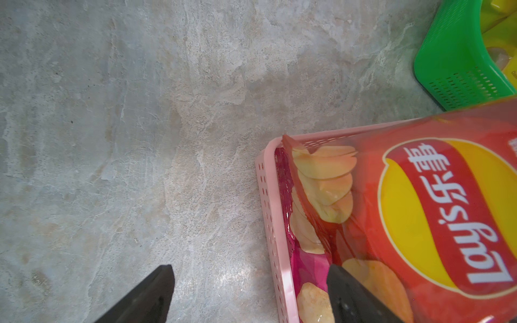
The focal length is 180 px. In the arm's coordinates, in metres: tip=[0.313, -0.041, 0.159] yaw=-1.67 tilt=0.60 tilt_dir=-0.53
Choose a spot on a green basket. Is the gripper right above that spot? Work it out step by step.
Green basket: at (456, 71)
Going straight down, the gripper lands at: (221, 217)
Gap right in the image: about 0.343 m
Gap up in the image: about 0.200 m
Image right, in the arm's axes = (cos(yaw), sin(yaw)) = (cos(-1.67), sin(-1.67)) = (-0.099, -0.995)
Image up, in the arm's axes = (-sin(yaw), cos(yaw)) = (0.995, -0.099)
Move = gap right * image right + gap up * image up = 0.343 * (-0.099, -0.995) + 0.200 * (0.995, -0.099) = (0.165, -0.361) m
Goal = tip + move = (0.313, -0.041) + (0.165, -0.361) = (0.478, -0.402) m
Distance to move = sqrt(0.165^2 + (-0.361)^2) = 0.397 m
Lined up (within 0.02 m)? 0.397 >= 0.02, so no
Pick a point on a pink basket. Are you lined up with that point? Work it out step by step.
Pink basket: at (266, 178)
Going straight down, the gripper lands at: (221, 217)
Gap right in the image: about 0.033 m
Gap up in the image: about 0.046 m
Image right, in the arm's axes = (cos(yaw), sin(yaw)) = (cos(-1.67), sin(-1.67)) = (-0.099, -0.995)
Image up, in the arm's axes = (-sin(yaw), cos(yaw)) = (0.995, -0.099)
Move = gap right * image right + gap up * image up = 0.033 * (-0.099, -0.995) + 0.046 * (0.995, -0.099) = (0.043, -0.037) m
Goal = tip + move = (0.313, -0.041) + (0.043, -0.037) = (0.356, -0.078) m
Distance to move = sqrt(0.043^2 + (-0.037)^2) = 0.057 m
Lined up (within 0.02 m)? 0.057 >= 0.02, so no
